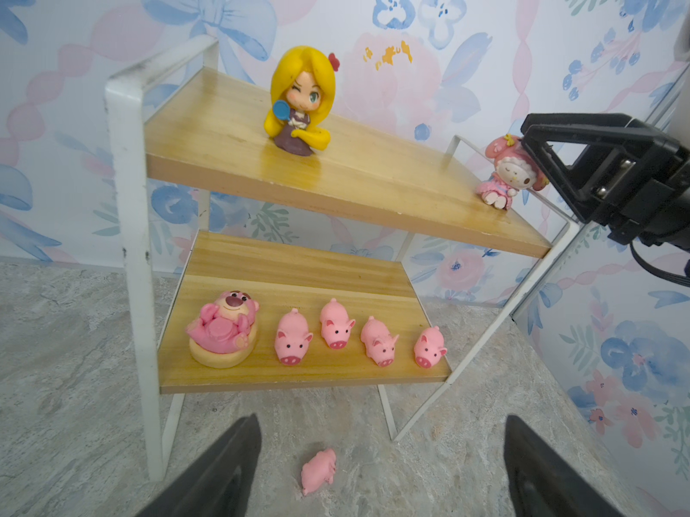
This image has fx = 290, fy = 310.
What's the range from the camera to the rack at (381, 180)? about 8.4 in
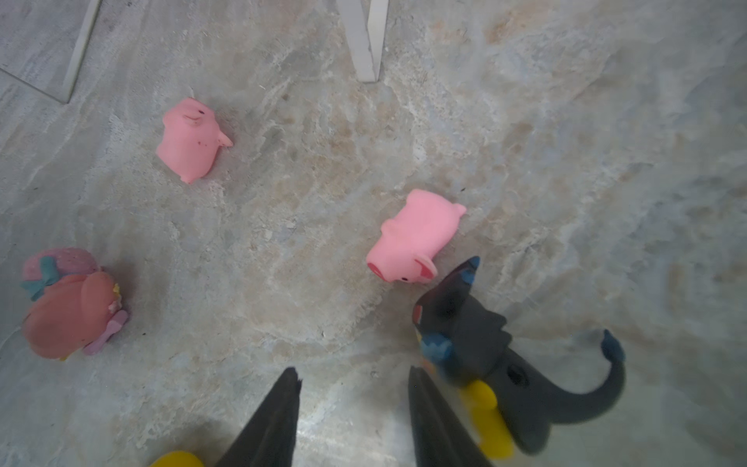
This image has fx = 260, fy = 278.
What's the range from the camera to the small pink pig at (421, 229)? about 4.5 in
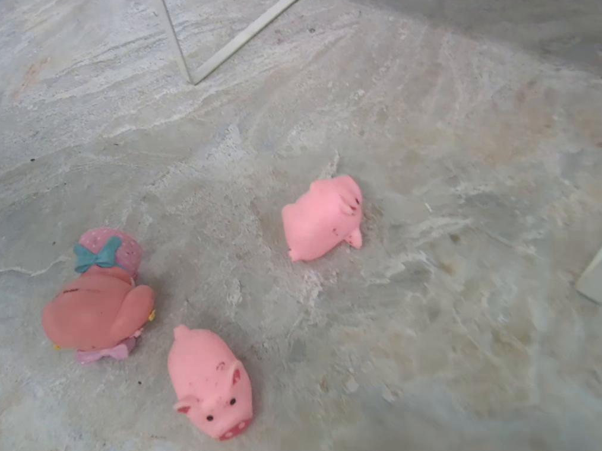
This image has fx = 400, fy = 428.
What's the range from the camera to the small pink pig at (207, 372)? about 6.7 in
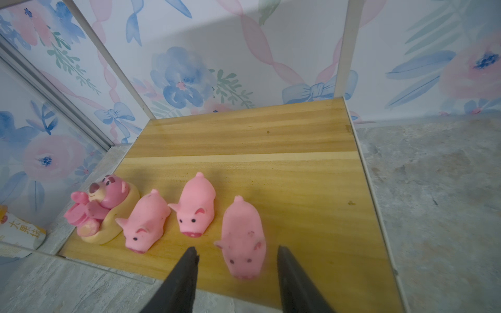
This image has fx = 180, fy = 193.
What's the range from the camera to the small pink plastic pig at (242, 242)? about 4.5 in
